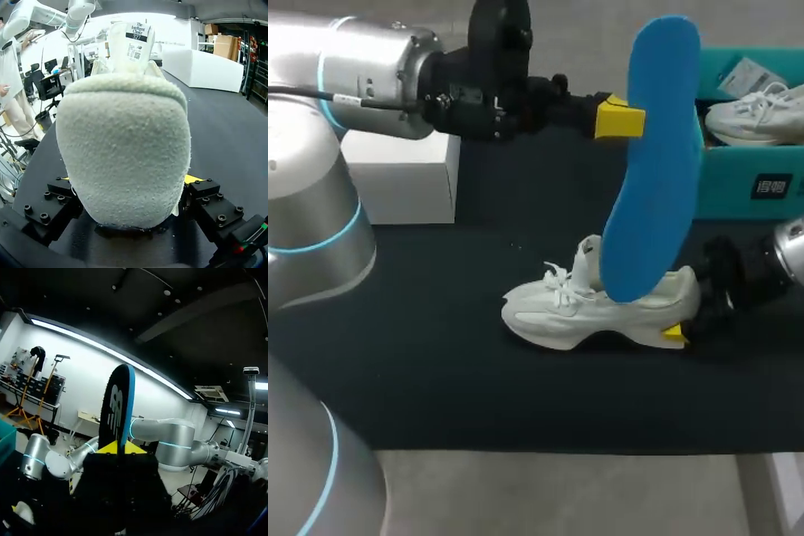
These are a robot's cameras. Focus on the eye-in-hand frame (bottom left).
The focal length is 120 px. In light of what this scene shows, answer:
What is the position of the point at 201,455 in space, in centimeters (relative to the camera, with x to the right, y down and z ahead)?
(28.3, 21.6, 39.0)

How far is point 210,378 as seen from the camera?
11.366 ft

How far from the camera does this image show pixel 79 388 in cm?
281.9

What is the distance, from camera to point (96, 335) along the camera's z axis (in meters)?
2.57

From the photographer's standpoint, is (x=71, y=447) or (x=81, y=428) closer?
(x=71, y=447)

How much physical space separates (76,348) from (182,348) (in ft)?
9.62

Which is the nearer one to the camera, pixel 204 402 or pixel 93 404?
pixel 93 404

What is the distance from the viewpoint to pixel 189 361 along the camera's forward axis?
320.5 cm

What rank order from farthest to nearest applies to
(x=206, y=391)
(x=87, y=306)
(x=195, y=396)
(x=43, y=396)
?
(x=195, y=396) > (x=206, y=391) > (x=87, y=306) > (x=43, y=396)

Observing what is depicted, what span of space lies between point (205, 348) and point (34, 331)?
4.81 metres

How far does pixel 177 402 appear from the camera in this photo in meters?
4.41

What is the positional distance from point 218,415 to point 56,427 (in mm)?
6761

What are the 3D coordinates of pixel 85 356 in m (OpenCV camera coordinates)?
(-1.285, -1.244, 2.831)

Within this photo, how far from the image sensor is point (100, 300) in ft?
6.18

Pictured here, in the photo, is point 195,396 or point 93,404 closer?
point 93,404

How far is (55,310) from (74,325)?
2.853ft

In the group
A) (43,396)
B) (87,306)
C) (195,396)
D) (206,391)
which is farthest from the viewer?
(195,396)

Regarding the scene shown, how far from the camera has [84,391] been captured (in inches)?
113.91

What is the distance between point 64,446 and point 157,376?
125.19 inches

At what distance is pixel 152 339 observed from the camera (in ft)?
9.62

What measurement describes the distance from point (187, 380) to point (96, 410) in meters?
3.35

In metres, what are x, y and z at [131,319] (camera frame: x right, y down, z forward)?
(0.001, -2.015, 2.380)

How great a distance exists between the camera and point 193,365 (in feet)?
10.89
